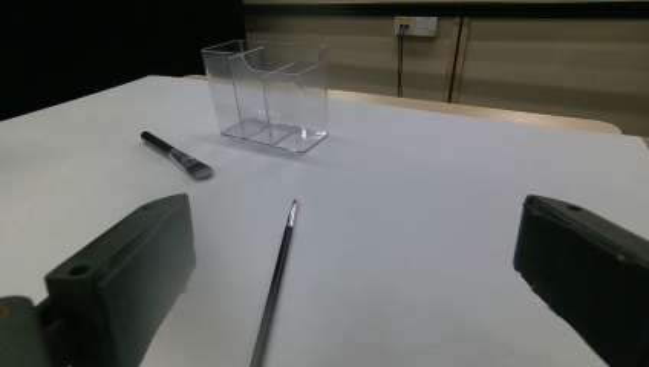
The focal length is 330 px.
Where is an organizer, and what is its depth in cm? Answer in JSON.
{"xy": [267, 75], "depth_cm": 32.5}
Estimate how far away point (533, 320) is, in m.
0.180
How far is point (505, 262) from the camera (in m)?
0.216
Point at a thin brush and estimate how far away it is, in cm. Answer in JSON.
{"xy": [192, 165], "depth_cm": 32.7}
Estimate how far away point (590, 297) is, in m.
0.066
